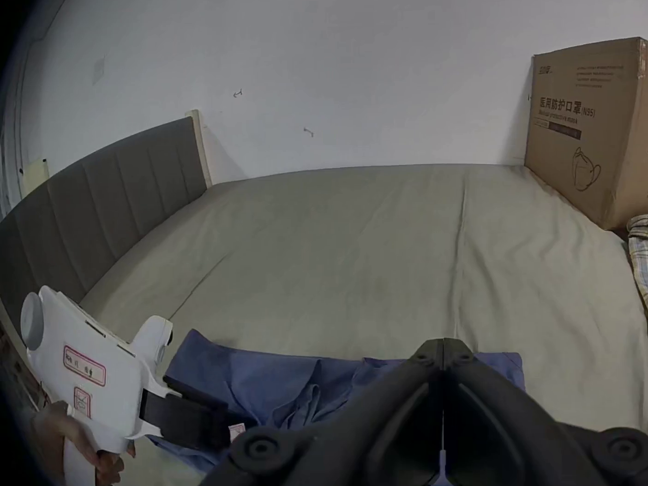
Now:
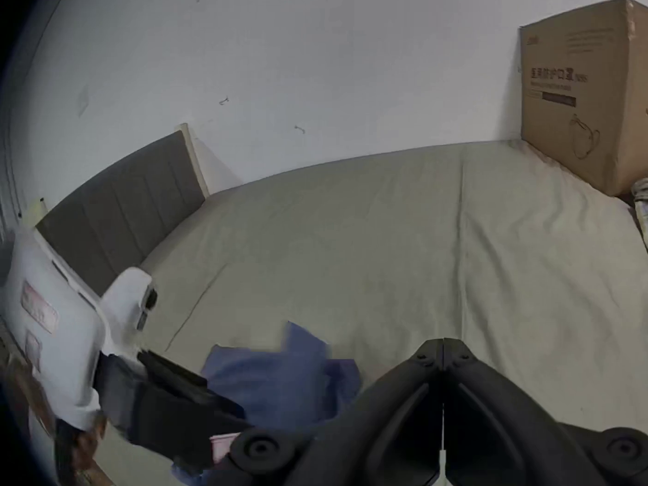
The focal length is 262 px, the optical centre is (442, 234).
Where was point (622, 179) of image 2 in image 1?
[619, 214]
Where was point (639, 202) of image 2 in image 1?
[632, 238]
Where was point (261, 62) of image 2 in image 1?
[279, 60]
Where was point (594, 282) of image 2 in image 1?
[582, 311]
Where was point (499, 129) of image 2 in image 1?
[503, 154]
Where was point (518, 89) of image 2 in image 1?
[526, 116]
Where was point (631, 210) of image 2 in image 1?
[624, 245]
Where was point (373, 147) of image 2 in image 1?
[379, 159]
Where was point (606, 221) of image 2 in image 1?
[599, 253]
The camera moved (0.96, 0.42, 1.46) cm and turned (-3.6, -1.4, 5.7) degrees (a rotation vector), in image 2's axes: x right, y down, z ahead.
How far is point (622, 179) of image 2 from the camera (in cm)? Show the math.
Same point in image 1: (619, 214)
Lens distortion: too large to triangulate
Estimated depth ≈ 55.0 cm
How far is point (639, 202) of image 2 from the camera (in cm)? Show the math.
Same point in image 1: (632, 238)
Lens distortion: too large to triangulate
Estimated depth ≈ 48.0 cm
